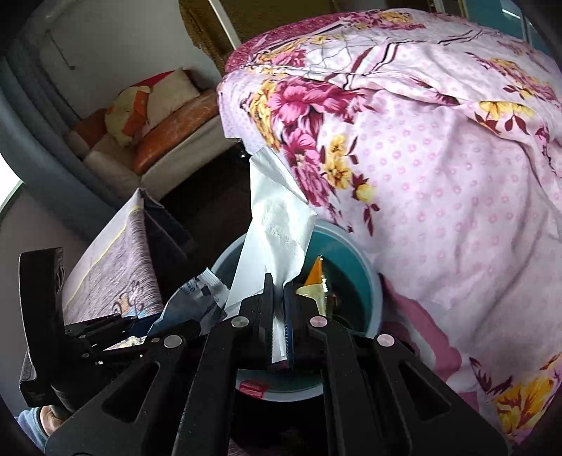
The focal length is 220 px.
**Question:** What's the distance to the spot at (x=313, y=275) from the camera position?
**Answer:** 33.4 centimeters

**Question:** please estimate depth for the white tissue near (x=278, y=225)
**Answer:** 12.8 centimeters

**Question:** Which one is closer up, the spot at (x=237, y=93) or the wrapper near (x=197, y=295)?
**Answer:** the wrapper near (x=197, y=295)

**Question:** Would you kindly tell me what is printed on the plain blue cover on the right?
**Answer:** It's pink with flowers, not plain blue

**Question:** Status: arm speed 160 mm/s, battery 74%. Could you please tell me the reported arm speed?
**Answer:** 160 mm/s

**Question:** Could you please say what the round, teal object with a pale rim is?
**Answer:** A tub or bin

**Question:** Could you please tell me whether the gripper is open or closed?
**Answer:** Closed, or nearly so

